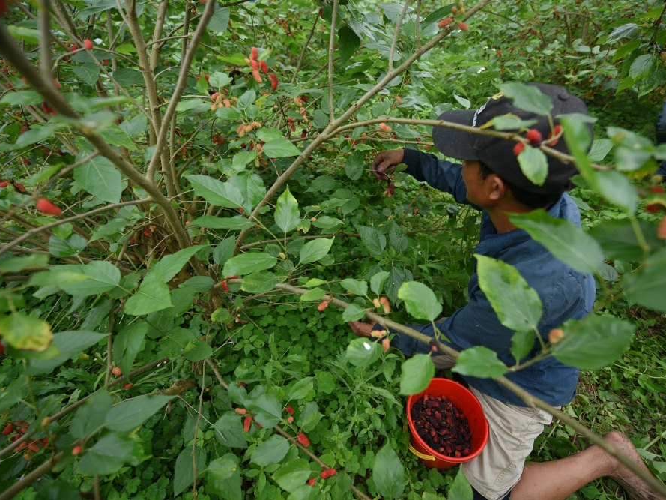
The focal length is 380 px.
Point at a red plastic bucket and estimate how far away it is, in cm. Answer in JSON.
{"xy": [467, 410], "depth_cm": 113.8}
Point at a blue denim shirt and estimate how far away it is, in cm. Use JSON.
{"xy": [481, 313], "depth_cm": 83.0}
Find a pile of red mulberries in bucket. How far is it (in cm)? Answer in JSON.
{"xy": [441, 426], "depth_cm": 108.2}
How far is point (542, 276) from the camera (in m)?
0.780
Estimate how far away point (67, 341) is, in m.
0.536
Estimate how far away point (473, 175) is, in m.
0.866
